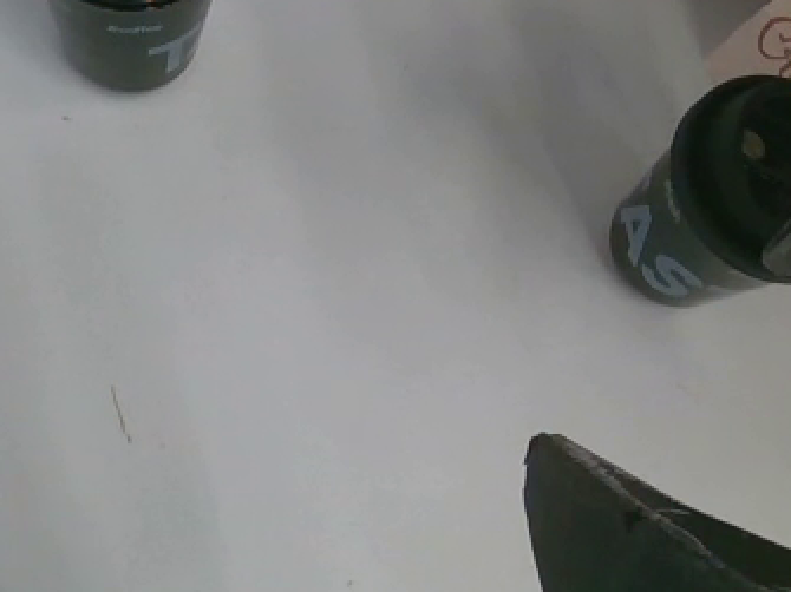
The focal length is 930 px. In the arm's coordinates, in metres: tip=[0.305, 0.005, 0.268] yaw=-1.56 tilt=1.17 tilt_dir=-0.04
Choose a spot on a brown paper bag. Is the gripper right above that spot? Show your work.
Brown paper bag: pixel (770, 45)
Spot straight below the gripper: (196, 557)
Offset right in the picture ~ 0.269 m
Offset up in the picture ~ 0.236 m
Picture right, in the arm's axes = (cos(yaw), sin(yaw)) = (cos(-1.56), sin(-1.56)) = (0.011, -1.000)
Picture up, in the arm's axes = (-sin(yaw), cos(yaw)) = (1.000, 0.011)
Move = offset right * picture right + offset up * picture up = 0.269 * (0.011, -1.000) + 0.236 * (1.000, 0.011) = (0.239, -0.266) m
Target = tip + move = (0.305, 0.005) + (0.239, -0.266) = (0.544, -0.261) m
Distance to move = sqrt(0.239**2 + (-0.266)**2) = 0.358 m
Lined up (within 0.02 m)? 0.358 >= 0.02, so no
